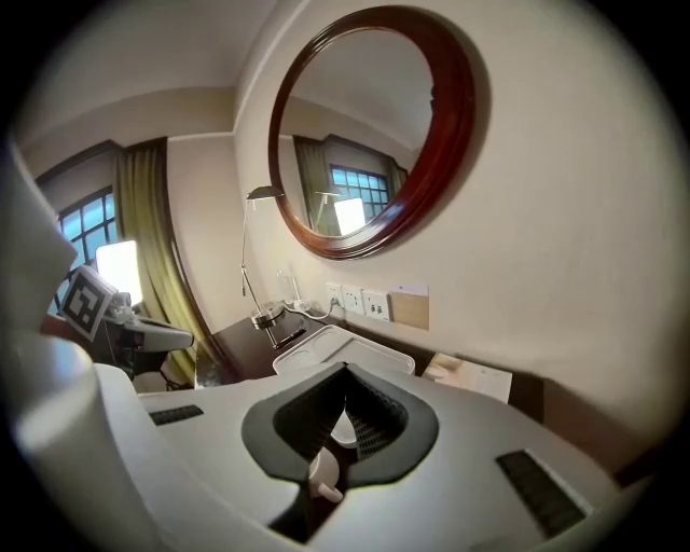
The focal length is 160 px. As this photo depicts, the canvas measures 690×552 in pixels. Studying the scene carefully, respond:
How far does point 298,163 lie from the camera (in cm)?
50.5

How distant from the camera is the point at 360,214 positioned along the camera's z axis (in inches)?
15.25

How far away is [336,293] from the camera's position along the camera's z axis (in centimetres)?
58.4

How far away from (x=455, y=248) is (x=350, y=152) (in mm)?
330

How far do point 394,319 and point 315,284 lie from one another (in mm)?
383

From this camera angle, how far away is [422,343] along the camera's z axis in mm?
388

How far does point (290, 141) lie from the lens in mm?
499

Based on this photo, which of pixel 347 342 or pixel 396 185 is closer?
pixel 396 185

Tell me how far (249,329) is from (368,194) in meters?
0.734

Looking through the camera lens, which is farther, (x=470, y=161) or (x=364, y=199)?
(x=364, y=199)

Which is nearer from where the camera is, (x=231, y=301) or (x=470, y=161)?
(x=470, y=161)

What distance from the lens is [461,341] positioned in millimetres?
307

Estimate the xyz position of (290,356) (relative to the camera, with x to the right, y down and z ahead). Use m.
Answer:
(-0.166, 0.223, 0.431)

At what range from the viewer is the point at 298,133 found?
45.3cm

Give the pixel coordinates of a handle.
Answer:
(331, 494)

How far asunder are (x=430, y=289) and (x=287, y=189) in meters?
0.655

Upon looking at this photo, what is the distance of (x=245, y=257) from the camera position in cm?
123.9

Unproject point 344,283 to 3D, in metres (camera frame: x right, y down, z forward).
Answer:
(-0.011, 0.012, 0.544)
